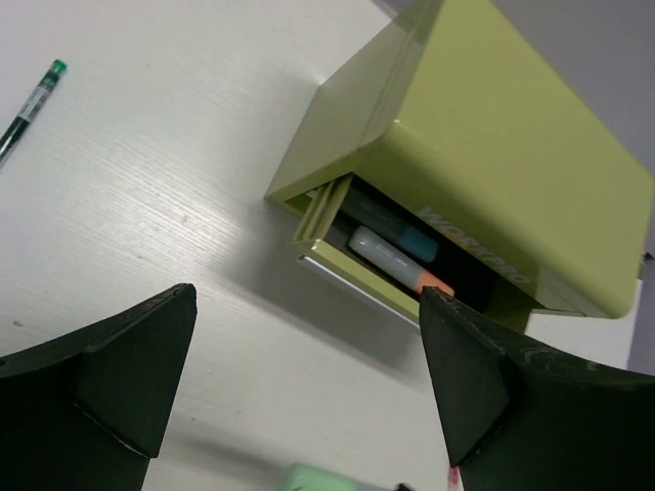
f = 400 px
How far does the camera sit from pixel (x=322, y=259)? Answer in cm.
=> 28.0 centimeters from the camera.
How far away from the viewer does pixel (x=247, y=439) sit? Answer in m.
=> 0.386 meters.
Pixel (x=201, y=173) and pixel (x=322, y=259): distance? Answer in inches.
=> They're about 6.9 inches apart.
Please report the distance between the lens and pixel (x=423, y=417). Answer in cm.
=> That's 48.5 centimeters.
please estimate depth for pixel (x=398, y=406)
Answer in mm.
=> Maybe 470 millimeters.
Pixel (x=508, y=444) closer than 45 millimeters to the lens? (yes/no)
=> No
